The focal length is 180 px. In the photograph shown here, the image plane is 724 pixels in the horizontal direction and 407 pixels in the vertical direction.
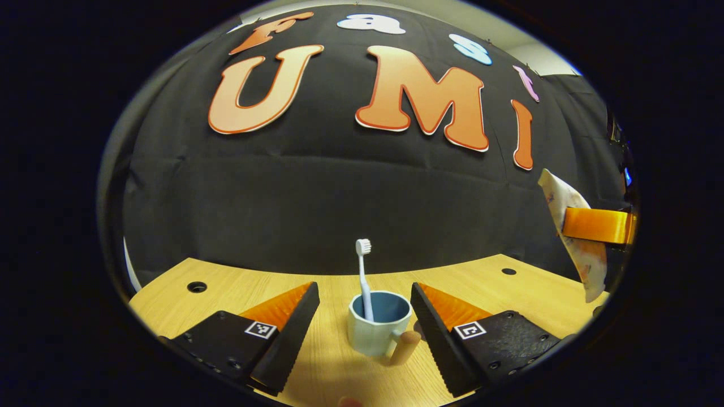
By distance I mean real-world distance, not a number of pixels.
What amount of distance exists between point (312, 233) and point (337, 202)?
103 mm

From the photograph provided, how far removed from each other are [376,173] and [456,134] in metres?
0.243

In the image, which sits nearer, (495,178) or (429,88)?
(429,88)

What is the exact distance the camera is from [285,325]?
74 mm

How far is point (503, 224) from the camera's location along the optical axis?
0.500m

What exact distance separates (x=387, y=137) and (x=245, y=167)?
32.7 centimetres

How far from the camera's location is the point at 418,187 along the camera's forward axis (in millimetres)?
412

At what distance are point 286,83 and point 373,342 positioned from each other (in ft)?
1.892

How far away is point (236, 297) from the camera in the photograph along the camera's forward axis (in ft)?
0.913

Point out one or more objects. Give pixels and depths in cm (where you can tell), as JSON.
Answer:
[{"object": "white toothpaste tube", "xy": [586, 260]}, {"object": "pale cup", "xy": [374, 333], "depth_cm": 16.9}, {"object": "white toothbrush", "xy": [363, 277]}, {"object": "wooden desktop", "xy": [226, 297], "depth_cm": 26.5}, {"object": "wooden handle", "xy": [405, 346]}]

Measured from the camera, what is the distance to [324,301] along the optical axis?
1.103 ft

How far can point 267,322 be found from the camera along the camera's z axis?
0.242 feet

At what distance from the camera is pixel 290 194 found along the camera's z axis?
1.212 feet

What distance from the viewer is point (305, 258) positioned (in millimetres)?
416

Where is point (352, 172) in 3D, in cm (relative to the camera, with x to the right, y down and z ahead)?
(-2.2, -8.5, 37.8)

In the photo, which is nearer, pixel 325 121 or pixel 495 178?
pixel 325 121

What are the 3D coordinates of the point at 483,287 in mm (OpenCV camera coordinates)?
(328, 245, 365)
